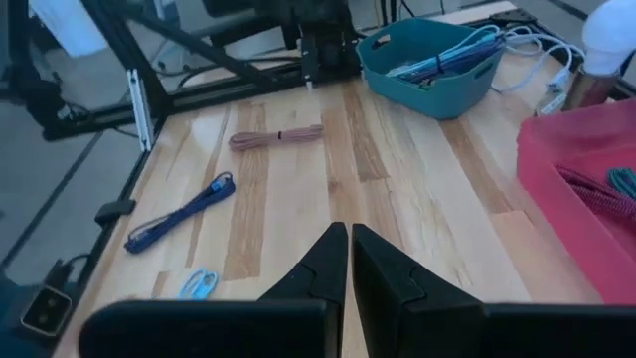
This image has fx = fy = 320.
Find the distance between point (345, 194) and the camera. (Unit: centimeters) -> 42.7 cm
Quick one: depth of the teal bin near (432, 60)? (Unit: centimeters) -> 49.9 cm
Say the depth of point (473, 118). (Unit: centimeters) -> 47.7 cm
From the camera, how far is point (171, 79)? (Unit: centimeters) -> 69.5 cm
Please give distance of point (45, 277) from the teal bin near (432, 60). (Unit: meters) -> 0.590 m
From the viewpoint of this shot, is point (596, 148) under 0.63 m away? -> Yes
